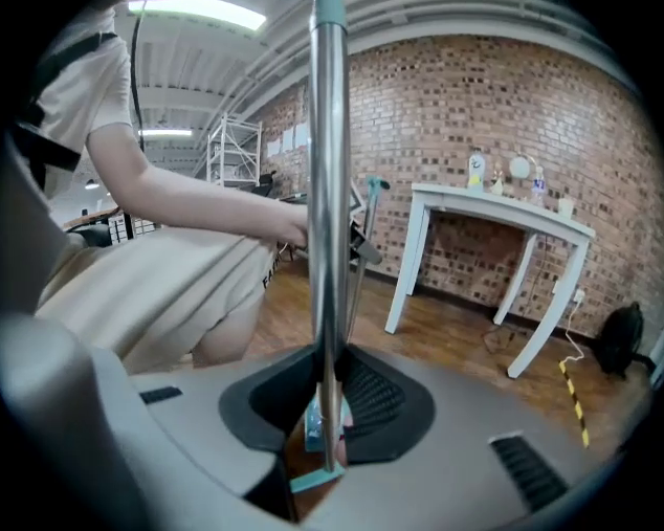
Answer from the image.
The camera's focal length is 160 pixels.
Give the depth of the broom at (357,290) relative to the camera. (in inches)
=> approx. 14.4 inches
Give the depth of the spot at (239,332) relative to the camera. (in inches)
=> approx. 9.9 inches
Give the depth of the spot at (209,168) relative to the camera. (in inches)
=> approx. 81.9 inches
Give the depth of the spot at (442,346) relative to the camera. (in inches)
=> approx. 27.8 inches
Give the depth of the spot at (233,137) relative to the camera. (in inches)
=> approx. 76.0 inches
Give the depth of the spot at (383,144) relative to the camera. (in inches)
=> approx. 41.9 inches
